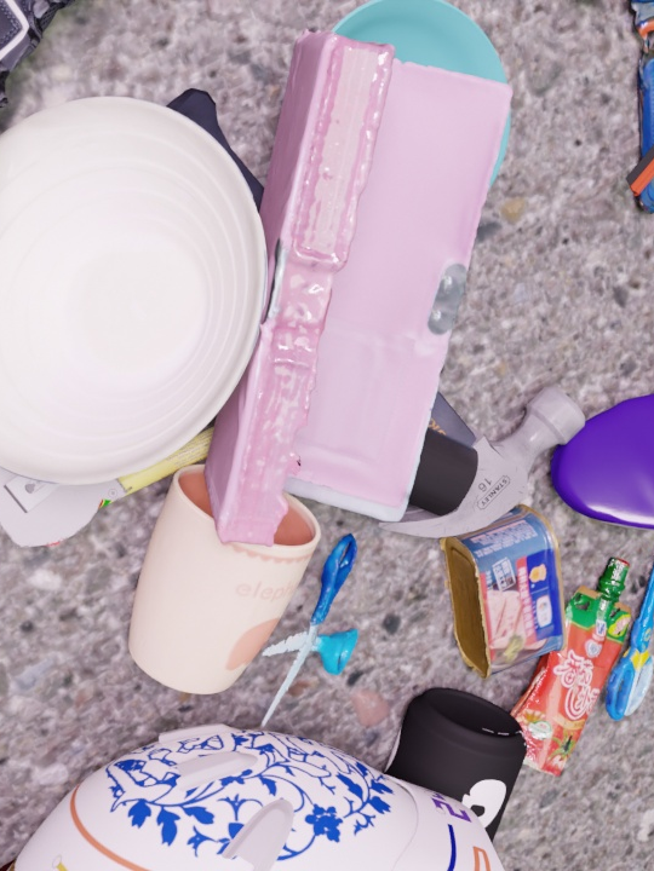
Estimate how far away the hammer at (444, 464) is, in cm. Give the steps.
Edge pixels: (175, 98), (490, 525)
Real size across the line of sight ≈ 29.6 cm
Apparent size = √((490 - 175)² + (525 - 98)²) = 531 px
Focal length ≈ 1110 px
Distance = focal length × real size / apparent size = 1110 × 29.6 / 531 = 61.9 cm
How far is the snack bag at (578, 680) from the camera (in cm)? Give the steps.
Edge pixels: (628, 561), (525, 764)
Real size across the line of sight ≈ 15.7 cm
Apparent size = √((628 - 525)² + (764 - 561)²) = 228 px
Distance = focal length × real size / apparent size = 1110 × 15.7 / 228 = 76.4 cm
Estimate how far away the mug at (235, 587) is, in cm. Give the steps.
Edge pixels: (287, 496), (219, 692)
Real size across the line of sight ≈ 11.4 cm
Apparent size = √((287 - 219)² + (692 - 496)²) = 207 px
Distance = focal length × real size / apparent size = 1110 × 11.4 / 207 = 61.1 cm
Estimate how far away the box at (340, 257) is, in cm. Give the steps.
Edge pixels: (380, 45), (268, 544)
Real size across the line of sight ≈ 24.4 cm
Apparent size = √((380 - 268)² + (544 - 45)²) = 511 px
Distance = focal length × real size / apparent size = 1110 × 24.4 / 511 = 53.0 cm
